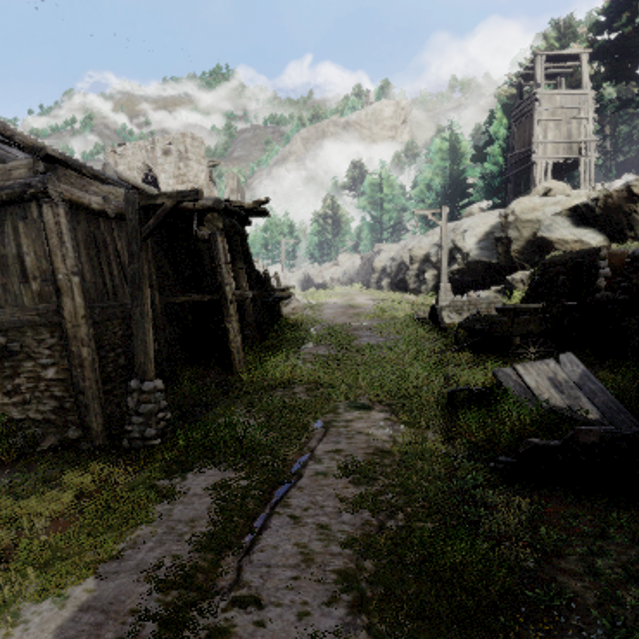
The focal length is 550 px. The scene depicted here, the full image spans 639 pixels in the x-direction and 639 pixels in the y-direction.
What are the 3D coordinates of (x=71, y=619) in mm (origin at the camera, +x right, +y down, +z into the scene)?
(-2430, 2950, 4895)

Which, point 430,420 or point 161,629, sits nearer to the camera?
point 161,629

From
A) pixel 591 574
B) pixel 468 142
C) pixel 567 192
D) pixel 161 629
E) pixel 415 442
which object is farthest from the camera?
pixel 468 142

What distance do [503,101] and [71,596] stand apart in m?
48.1

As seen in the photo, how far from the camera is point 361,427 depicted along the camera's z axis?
34.4ft

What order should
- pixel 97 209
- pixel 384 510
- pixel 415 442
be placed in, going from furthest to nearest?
pixel 97 209, pixel 415 442, pixel 384 510

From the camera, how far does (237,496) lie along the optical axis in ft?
25.0

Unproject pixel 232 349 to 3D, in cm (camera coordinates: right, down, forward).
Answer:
(-252, 89, 1536)

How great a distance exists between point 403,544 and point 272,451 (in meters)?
3.31

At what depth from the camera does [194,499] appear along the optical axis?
7.52m

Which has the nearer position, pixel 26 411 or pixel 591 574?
pixel 591 574

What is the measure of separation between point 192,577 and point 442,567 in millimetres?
2603

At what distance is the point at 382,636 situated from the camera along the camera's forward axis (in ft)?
15.9

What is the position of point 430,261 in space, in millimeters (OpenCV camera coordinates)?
(6561, -3384, 36099)

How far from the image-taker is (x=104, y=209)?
12.7 meters

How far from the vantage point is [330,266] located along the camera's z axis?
70.6m

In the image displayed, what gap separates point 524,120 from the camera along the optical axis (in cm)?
3739

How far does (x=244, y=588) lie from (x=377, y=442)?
14.7ft

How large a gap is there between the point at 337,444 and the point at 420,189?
6464 cm

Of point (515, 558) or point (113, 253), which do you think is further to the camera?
point (113, 253)

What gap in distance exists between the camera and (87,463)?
29.9ft

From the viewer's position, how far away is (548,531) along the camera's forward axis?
266 inches

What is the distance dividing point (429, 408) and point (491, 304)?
45.1 feet
